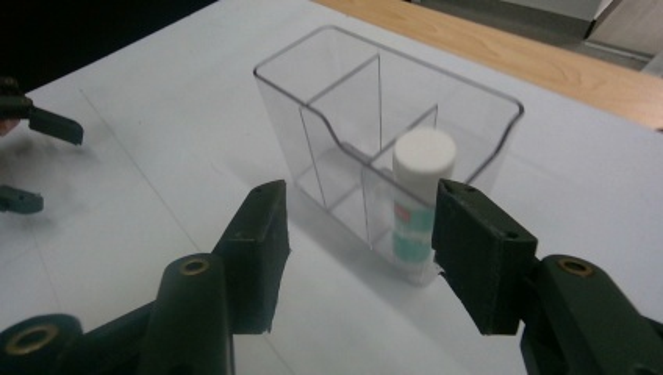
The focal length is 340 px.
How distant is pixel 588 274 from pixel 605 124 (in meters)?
0.267

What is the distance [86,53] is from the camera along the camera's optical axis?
2.177 ft

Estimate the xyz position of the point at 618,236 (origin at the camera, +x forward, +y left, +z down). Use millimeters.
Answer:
(210, -179, 31)

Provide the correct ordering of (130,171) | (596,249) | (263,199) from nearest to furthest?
(263,199)
(596,249)
(130,171)

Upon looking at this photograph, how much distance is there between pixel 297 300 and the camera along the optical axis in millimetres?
211

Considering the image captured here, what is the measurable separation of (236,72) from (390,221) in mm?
281

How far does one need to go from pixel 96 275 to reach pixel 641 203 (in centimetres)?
37.5

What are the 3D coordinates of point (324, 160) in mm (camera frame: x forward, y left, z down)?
(188, 4, -15)

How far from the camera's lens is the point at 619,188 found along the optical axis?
0.229 metres

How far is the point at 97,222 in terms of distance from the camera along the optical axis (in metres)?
0.271

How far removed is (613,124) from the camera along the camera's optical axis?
262 mm

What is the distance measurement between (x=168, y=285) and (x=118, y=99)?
39.0 centimetres

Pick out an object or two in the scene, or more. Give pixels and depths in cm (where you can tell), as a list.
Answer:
- clear organizer box [469,97]
- white-capped bottle [416,207]: 14.3 cm
- white table [157,157]: 30.8 cm

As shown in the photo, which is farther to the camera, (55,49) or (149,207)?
(55,49)

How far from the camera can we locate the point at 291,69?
0.207 m

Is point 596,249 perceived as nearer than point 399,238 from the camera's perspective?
No

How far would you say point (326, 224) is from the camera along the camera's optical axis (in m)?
0.242

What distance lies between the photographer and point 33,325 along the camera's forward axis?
0.183ft
